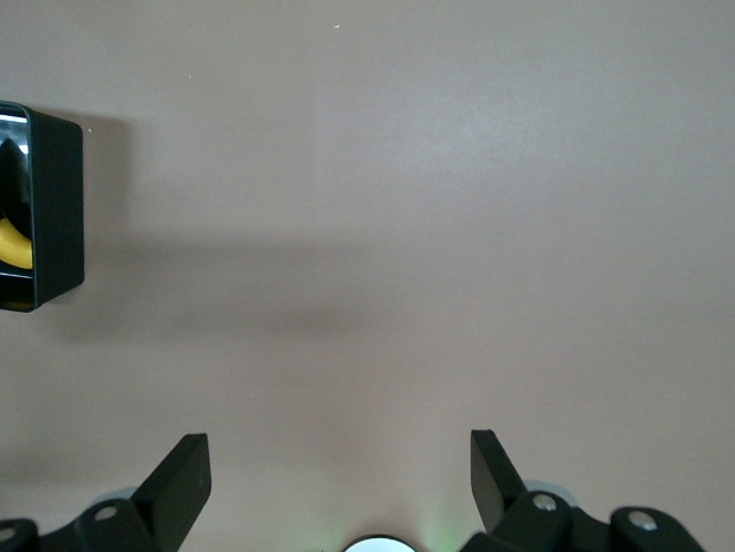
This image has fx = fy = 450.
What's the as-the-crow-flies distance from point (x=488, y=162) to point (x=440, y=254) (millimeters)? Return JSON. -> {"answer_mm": 135}
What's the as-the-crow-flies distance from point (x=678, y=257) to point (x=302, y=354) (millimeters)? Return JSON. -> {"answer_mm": 533}
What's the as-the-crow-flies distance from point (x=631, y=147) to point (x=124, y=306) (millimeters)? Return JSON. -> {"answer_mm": 724}
